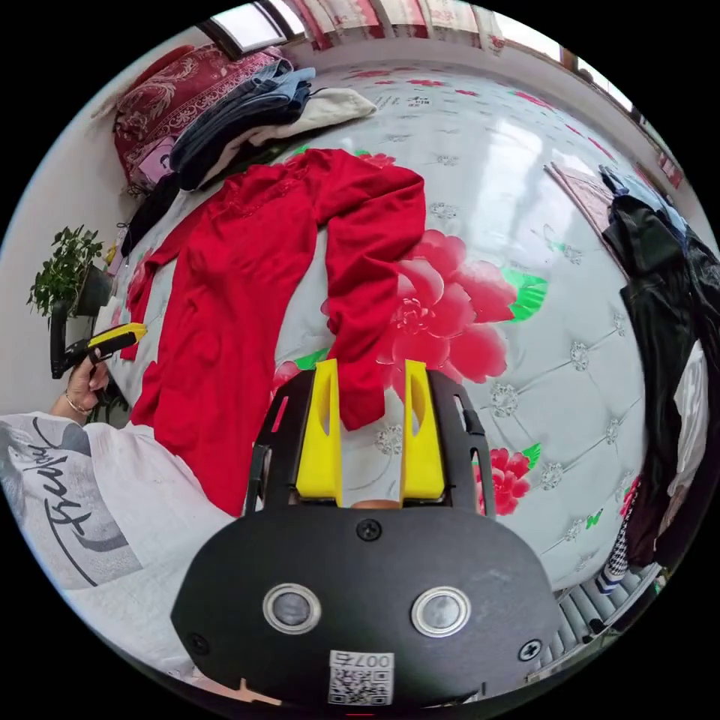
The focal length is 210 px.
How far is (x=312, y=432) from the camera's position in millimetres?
78

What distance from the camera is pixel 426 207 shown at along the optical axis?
8.79 inches

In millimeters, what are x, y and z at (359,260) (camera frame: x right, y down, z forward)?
(-2, -116, 210)

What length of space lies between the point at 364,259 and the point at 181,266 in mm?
366

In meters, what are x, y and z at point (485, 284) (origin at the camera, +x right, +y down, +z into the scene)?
(0.137, -0.092, 0.199)

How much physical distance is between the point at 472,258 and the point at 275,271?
0.24 m

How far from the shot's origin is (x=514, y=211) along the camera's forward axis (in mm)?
200

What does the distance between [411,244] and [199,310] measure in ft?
1.03

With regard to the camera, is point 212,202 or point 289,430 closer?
point 289,430

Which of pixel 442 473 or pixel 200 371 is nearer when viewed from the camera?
pixel 442 473

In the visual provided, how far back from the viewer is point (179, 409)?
253 millimetres

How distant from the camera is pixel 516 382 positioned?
0.602 ft

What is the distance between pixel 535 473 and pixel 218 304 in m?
0.46

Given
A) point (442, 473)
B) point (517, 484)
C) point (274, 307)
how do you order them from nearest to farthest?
1. point (442, 473)
2. point (517, 484)
3. point (274, 307)

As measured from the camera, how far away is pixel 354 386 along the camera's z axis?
7.88 inches

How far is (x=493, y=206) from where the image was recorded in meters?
0.21

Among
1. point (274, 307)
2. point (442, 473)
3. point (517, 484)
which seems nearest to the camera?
point (442, 473)

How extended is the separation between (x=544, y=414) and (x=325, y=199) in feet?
1.25

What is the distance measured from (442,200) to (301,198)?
206 mm

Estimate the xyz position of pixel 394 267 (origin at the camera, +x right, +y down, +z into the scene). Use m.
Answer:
(0.037, -0.111, 0.216)

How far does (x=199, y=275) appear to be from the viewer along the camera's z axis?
0.28 metres

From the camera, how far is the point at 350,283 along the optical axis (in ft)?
0.72

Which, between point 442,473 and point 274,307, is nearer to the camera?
point 442,473
